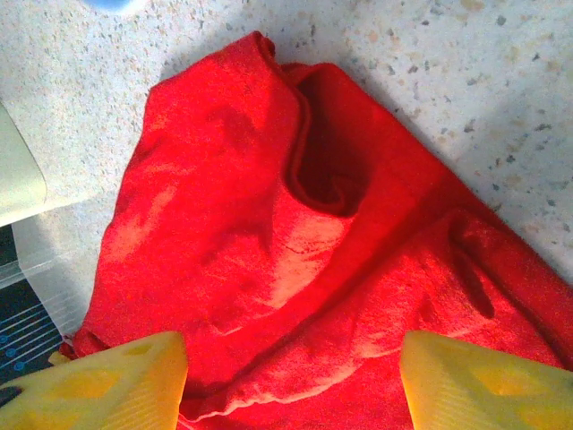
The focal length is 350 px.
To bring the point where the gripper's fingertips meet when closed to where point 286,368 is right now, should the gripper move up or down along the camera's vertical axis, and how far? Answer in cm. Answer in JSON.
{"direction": "down", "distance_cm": 4.6}

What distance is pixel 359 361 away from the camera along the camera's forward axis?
15.3cm

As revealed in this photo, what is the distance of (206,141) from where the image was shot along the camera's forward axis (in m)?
0.164

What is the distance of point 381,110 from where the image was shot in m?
0.111

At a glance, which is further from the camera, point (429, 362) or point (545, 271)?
point (545, 271)

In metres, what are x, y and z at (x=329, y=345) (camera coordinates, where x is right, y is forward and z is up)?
(0.019, 0.161, -0.058)

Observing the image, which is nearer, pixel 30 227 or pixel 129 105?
pixel 129 105

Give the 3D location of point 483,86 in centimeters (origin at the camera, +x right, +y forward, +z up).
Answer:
(5.3, 9.4, 3.6)

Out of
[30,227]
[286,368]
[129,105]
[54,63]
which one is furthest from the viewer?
[30,227]

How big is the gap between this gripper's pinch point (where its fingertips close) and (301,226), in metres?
0.037

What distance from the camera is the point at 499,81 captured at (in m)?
0.091

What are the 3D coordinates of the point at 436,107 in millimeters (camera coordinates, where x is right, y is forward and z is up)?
(44, 103, 33)

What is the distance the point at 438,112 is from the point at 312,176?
0.046 meters

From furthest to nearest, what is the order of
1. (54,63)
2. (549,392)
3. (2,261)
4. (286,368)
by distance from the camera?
(2,261), (54,63), (286,368), (549,392)

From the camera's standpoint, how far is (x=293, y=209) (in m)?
0.107

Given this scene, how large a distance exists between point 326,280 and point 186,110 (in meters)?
0.100

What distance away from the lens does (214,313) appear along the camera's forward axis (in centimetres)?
23.1

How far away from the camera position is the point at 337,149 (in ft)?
0.409

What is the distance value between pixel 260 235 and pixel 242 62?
71 mm

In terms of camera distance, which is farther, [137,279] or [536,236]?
[137,279]

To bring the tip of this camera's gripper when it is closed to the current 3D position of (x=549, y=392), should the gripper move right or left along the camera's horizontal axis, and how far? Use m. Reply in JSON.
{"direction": "right", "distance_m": 0.044}

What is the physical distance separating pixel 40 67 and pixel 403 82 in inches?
12.17

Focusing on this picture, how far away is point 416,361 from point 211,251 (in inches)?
5.60

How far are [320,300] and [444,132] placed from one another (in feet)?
0.311

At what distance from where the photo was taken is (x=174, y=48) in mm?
170

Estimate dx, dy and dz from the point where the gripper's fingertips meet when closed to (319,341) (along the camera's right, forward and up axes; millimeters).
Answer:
(13, 73, -24)

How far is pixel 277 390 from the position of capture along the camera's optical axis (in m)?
0.199
